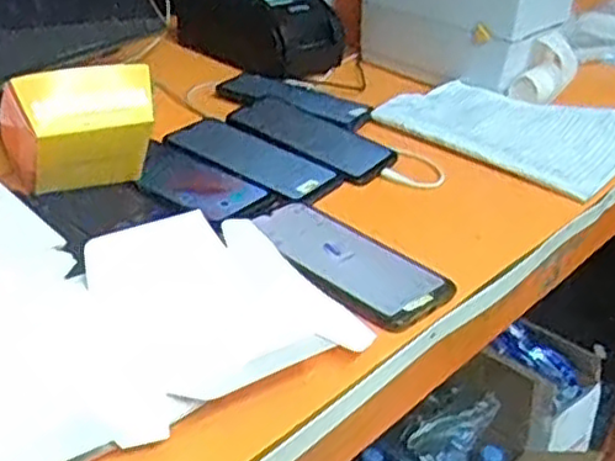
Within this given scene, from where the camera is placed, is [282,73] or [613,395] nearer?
[282,73]

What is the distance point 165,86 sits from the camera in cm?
88.1

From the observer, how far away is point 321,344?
0.51 m

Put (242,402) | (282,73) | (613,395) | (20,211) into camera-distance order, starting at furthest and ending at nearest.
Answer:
1. (613,395)
2. (282,73)
3. (20,211)
4. (242,402)

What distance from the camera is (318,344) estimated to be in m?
0.51

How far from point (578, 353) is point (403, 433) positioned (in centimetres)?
32.5

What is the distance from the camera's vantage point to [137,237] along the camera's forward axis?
1.840 ft

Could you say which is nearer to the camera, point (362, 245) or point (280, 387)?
point (280, 387)

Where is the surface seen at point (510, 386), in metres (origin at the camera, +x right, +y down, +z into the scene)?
(0.292, 0.224, 1.152)

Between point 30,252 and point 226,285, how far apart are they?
0.14 meters

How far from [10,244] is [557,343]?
88.7 cm

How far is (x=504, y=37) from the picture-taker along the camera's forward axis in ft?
3.05

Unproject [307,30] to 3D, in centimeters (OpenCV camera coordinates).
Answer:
(0.0, -24.3, 97.7)

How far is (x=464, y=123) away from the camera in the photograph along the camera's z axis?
873mm

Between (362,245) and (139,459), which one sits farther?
(362,245)

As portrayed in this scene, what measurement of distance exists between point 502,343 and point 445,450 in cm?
18.5

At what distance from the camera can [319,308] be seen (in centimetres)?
53.9

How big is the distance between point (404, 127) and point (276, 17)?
0.722ft

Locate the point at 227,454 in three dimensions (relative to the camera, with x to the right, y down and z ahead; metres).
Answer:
(-0.045, 0.126, 0.447)

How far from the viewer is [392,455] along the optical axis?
1.12 m

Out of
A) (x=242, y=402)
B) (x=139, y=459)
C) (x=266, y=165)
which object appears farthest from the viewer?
(x=266, y=165)

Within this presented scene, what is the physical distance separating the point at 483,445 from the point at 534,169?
472 millimetres

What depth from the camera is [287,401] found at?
19.11 inches
